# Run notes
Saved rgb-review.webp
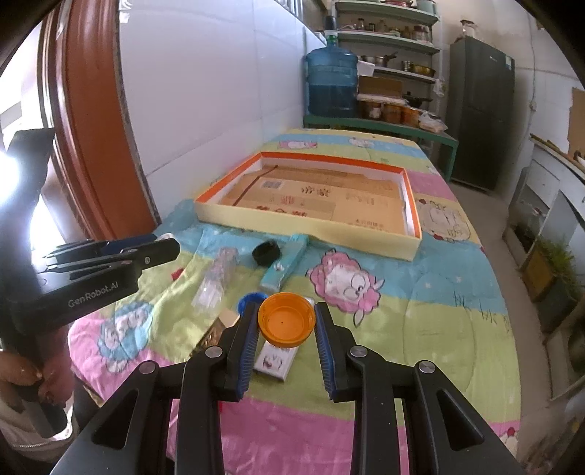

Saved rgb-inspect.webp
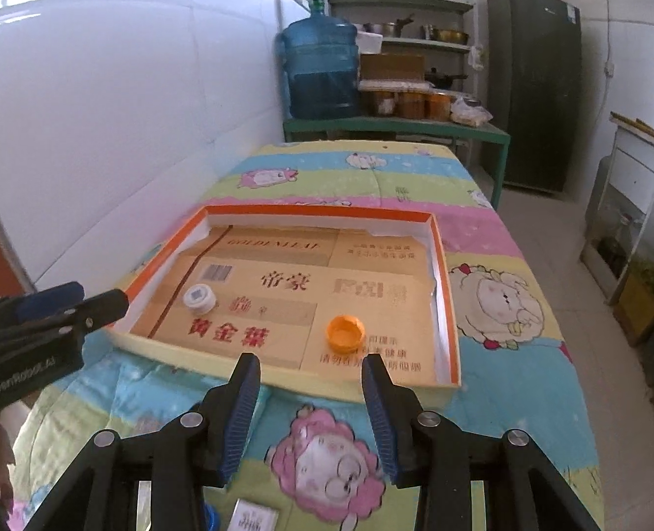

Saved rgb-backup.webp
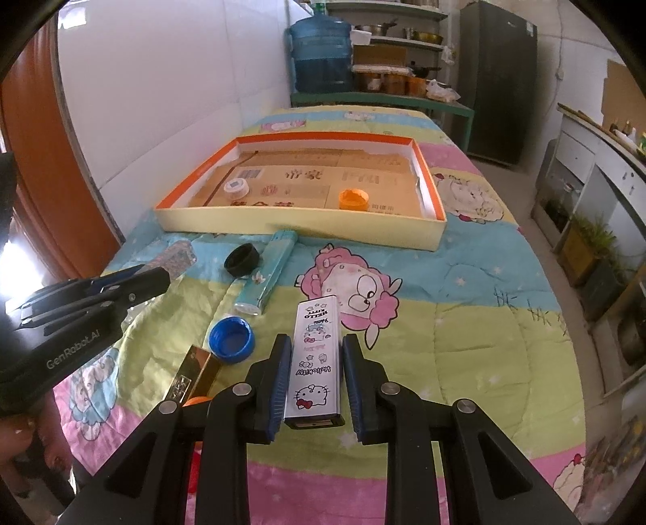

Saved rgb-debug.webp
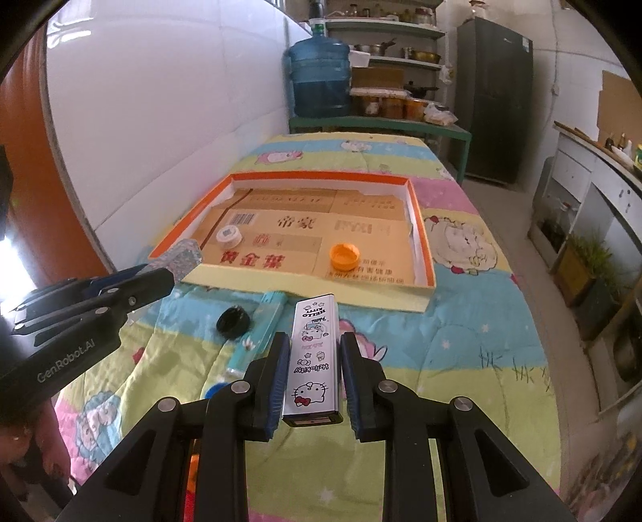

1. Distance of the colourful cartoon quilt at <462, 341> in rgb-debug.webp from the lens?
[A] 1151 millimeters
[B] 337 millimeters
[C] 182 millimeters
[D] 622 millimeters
C
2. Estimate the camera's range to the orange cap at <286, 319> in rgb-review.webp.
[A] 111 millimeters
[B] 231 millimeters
A
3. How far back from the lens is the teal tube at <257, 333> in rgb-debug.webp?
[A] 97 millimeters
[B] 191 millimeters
B
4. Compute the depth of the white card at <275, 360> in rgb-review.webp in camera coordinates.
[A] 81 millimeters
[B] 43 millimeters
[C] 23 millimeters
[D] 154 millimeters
D
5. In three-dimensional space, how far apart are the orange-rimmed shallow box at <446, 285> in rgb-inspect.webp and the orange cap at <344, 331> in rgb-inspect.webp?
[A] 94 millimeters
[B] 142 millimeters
A
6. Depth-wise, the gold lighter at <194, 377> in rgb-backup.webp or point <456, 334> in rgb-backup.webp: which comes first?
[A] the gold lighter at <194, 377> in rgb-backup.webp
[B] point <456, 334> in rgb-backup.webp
A
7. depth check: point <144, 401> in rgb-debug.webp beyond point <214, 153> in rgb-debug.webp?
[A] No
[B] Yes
A
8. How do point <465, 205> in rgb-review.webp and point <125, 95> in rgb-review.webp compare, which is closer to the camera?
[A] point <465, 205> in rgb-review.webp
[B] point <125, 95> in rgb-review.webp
B
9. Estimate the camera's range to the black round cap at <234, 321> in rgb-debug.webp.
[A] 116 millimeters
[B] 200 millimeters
B
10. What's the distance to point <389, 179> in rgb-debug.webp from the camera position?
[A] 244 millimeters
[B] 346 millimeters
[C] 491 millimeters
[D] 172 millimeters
B
